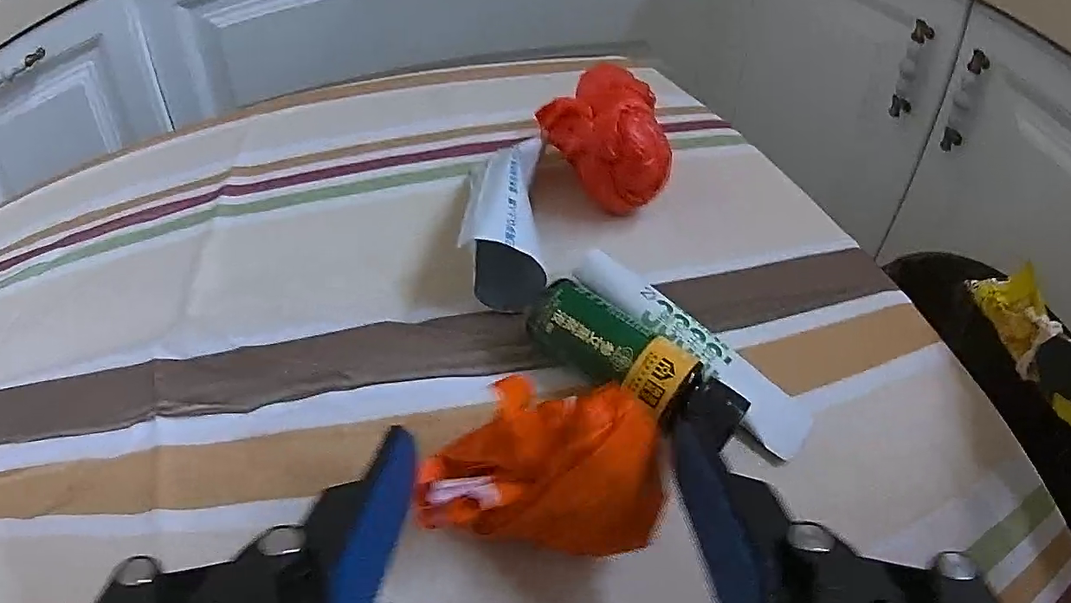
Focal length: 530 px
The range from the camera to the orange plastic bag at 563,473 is 10.9 centimetres.
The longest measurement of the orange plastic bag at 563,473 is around 5.3 centimetres.
